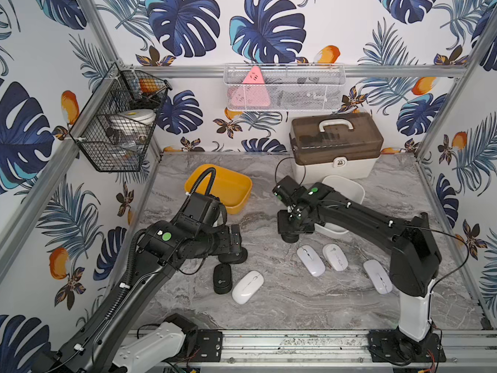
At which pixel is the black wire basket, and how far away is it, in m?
(115, 125), 0.818 m
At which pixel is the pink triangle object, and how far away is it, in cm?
(252, 93), 88.7 cm
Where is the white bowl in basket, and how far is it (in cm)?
(132, 120), 80.8 cm
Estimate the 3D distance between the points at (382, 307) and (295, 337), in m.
0.280
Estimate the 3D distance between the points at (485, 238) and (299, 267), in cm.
59.9
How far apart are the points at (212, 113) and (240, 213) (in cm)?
42.5
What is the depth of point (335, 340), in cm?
77.3
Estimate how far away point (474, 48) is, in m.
0.894
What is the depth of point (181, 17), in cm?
83.0
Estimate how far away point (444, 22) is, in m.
0.843
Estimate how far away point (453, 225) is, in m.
1.045
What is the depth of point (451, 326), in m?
0.798
